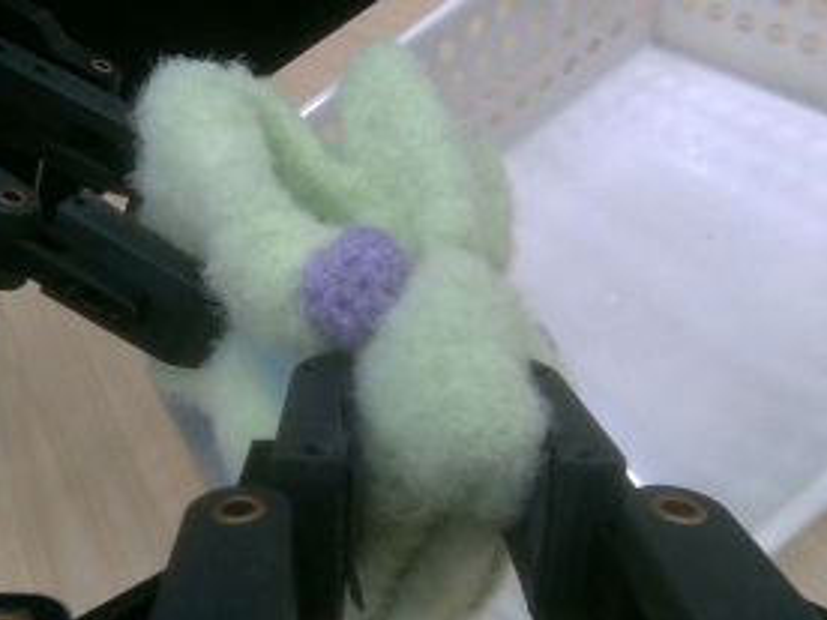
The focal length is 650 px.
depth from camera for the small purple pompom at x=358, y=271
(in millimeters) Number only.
94
